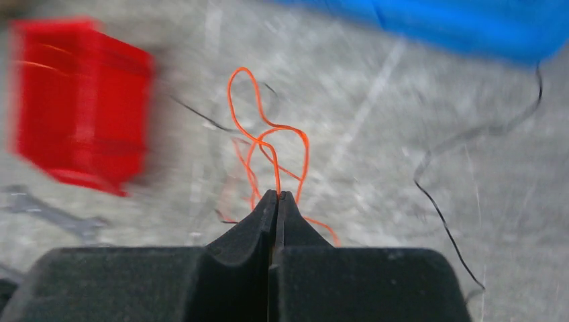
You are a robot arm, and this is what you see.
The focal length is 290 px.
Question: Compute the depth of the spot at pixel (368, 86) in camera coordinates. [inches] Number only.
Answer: 10.3

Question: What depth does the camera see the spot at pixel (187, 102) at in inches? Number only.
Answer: 13.1

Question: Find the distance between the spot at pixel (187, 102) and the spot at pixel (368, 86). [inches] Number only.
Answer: 7.9

